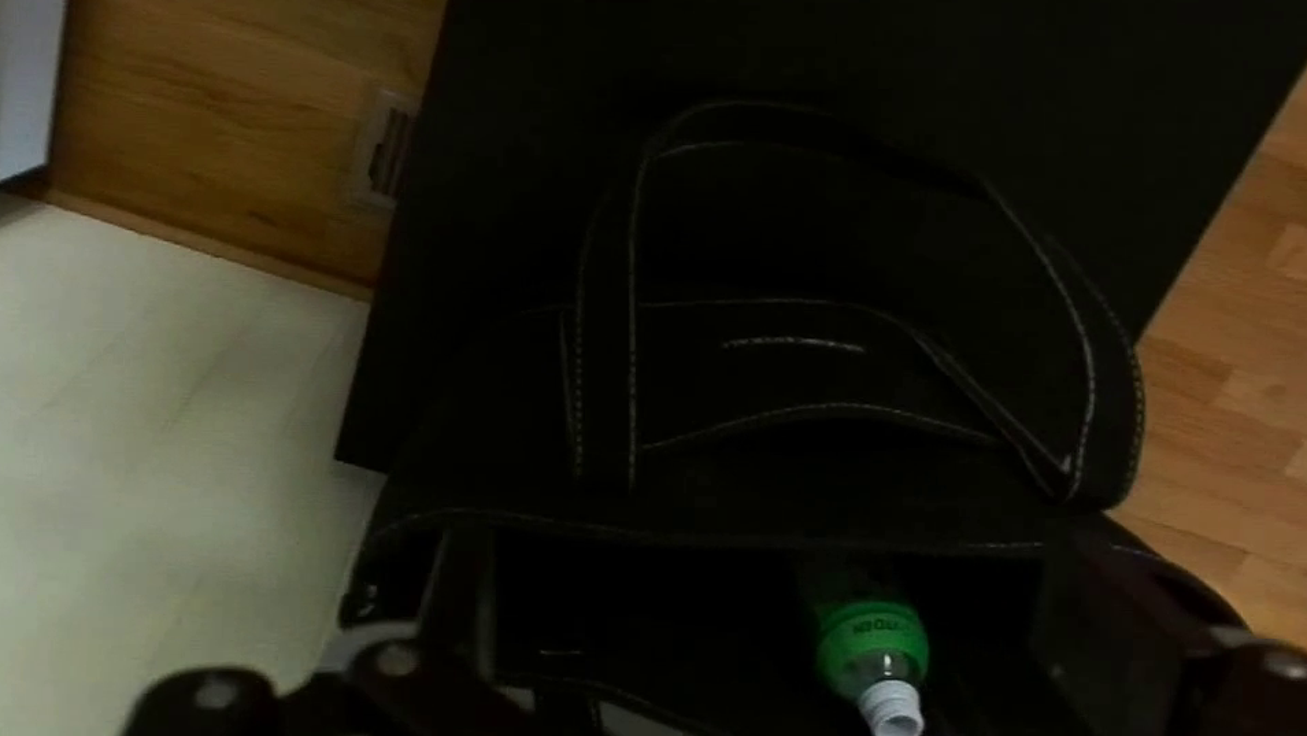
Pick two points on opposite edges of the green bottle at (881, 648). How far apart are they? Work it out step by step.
True size ≈ 6.4 cm
Edges: (816, 662), (928, 638)
Size in the image = √((928 − 816)² + (662 − 638)²) = 115 px
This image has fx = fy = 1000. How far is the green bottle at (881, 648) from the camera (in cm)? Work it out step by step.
Distance = focal length × true size / size in the image = 1000 × 6.4 / 115 = 55.7 cm
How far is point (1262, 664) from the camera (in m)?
0.115
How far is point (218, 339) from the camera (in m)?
0.994
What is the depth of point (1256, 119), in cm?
64.9
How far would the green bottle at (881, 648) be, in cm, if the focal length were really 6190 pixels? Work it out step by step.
Distance = focal length × true size / size in the image = 6190 × 6.4 / 115 = 344.5 cm
